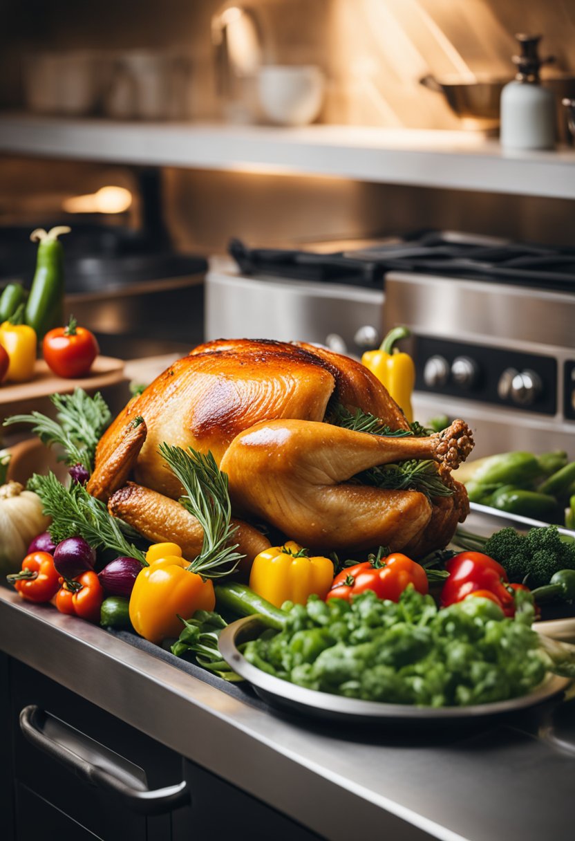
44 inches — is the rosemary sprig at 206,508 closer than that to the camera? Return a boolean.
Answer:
False
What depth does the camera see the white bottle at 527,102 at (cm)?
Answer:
270.0 centimeters
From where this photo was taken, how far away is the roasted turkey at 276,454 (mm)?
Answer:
1565 millimeters
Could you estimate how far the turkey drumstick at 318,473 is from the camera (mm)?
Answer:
1573 millimeters
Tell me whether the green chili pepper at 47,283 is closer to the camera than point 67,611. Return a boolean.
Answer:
False
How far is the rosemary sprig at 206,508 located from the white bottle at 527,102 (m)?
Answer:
1.342 meters
